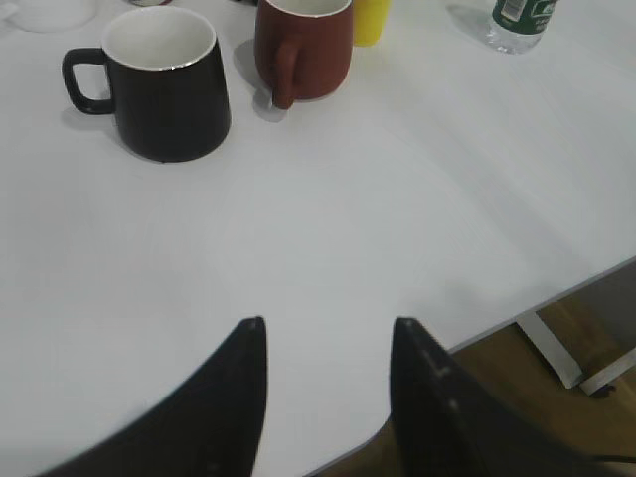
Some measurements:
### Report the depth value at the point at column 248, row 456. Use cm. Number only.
9.7

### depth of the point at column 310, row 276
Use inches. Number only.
13.0

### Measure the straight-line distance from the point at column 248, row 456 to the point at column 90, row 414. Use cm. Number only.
20.8

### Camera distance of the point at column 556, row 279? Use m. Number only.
0.345

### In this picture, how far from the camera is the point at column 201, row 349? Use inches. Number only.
11.5

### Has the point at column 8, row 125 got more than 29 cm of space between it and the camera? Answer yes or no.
yes

